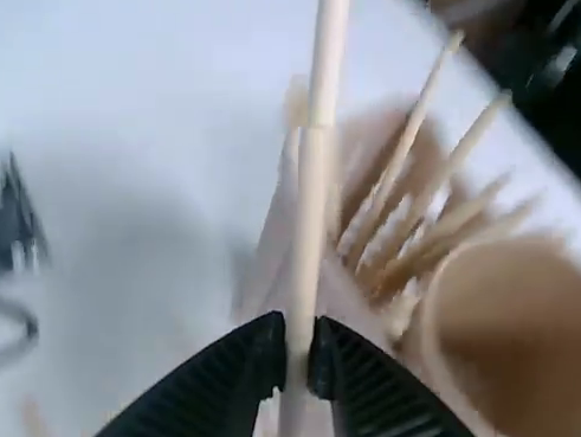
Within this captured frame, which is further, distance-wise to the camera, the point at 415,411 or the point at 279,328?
the point at 279,328

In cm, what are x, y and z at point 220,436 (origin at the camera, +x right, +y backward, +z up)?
(-1.2, -9.0, -3.7)

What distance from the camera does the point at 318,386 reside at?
0.122 meters

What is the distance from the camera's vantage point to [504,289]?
252mm

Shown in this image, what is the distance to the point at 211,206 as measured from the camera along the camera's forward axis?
1.197 feet

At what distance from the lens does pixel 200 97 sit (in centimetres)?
40.4

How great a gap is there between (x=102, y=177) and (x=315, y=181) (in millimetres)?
270

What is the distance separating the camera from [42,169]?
0.350 metres

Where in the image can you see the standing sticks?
[463,213]

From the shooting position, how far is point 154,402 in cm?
9.9

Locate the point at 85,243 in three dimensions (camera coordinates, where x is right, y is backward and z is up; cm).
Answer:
(-12.5, -33.5, -1.5)

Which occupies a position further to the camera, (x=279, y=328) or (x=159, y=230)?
(x=159, y=230)

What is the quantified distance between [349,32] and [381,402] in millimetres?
416

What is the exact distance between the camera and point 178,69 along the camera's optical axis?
411mm

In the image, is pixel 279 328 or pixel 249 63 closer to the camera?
pixel 279 328

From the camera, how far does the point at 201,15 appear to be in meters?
0.440

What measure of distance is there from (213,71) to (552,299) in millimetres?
292

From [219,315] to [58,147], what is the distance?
0.153 meters
